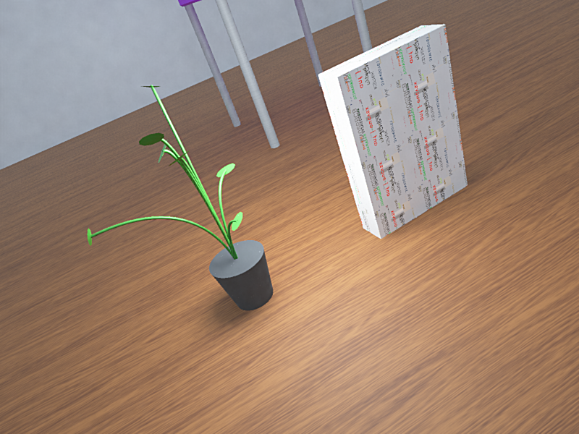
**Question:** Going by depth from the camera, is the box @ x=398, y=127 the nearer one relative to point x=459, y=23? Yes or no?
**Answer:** yes

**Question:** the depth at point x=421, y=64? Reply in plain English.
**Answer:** Estimated at 65.9 centimeters.

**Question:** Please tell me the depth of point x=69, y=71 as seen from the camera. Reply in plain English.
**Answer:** It's 240.0 centimeters away.

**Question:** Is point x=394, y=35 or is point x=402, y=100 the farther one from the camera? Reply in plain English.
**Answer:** Point x=394, y=35 is deeper.

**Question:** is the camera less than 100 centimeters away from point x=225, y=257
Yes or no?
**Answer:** yes

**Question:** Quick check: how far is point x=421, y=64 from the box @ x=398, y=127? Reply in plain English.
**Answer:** Roughly 9.9 centimeters.

